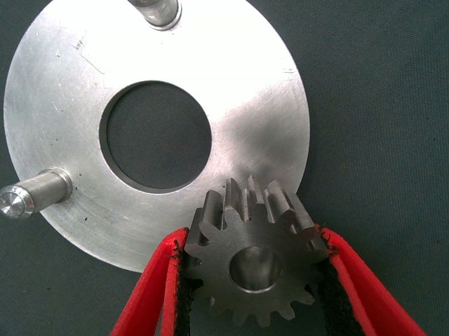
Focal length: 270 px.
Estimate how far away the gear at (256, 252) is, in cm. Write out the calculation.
Real size ≈ 3.8 cm
Opposite edges: (190, 232), (316, 271)
Apparent size = √((316 - 190)² + (271 - 232)²) = 132 px
Depth = focal length · real size / apparent size = 270 · 3.8 / 132 = 7.8 cm
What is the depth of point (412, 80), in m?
0.119
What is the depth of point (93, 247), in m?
0.132
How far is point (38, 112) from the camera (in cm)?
11.8
